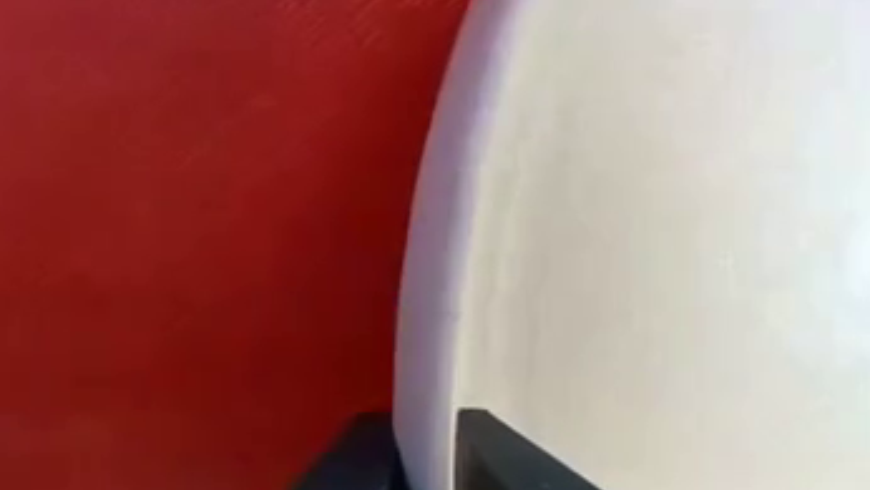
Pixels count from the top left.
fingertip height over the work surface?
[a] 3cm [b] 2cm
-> [a] 3cm
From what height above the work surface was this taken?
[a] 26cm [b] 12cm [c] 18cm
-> [b] 12cm
